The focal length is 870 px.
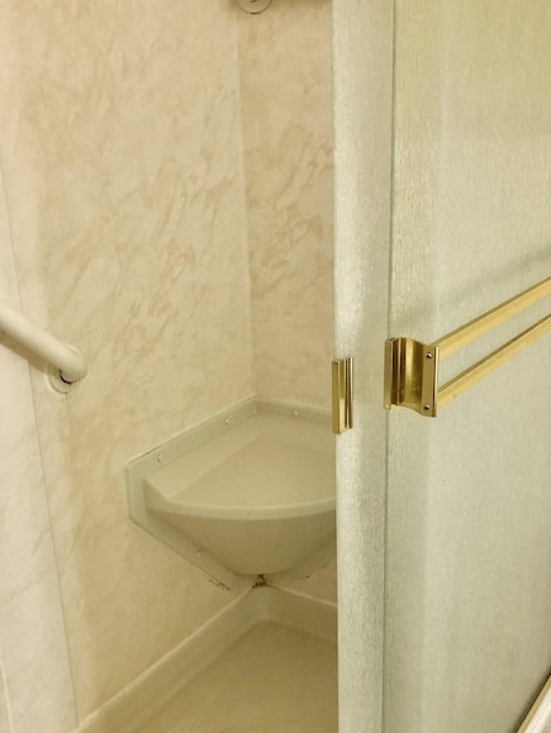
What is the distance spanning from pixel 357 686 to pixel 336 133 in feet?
1.86

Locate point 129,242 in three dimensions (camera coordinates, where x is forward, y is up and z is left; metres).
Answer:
(1.55, 0.22, 0.26)

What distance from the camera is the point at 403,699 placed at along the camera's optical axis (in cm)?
99

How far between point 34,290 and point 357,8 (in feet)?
2.70

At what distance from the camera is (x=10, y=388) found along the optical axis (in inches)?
53.5

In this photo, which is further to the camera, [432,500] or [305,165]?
[305,165]

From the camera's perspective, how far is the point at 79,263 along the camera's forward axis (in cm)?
146

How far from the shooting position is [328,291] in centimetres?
176

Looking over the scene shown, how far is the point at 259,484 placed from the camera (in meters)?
1.65

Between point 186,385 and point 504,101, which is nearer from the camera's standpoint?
point 504,101

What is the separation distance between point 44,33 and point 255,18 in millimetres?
498

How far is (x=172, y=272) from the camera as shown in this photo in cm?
165

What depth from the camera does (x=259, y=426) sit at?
188 centimetres

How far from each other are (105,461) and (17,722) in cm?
47

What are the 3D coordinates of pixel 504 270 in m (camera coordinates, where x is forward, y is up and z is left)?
(1.03, 0.11, -0.27)

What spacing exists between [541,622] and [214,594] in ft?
2.41

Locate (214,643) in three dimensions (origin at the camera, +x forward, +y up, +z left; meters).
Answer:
(1.89, -0.62, 0.14)

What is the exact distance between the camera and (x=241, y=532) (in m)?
1.60

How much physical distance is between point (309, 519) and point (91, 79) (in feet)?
2.77

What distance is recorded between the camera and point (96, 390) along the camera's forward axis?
1.52 meters

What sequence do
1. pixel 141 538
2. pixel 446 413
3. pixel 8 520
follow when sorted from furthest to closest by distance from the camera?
pixel 141 538, pixel 8 520, pixel 446 413

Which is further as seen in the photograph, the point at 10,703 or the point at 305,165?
the point at 305,165

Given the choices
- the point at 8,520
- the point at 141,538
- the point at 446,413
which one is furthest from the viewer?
the point at 141,538
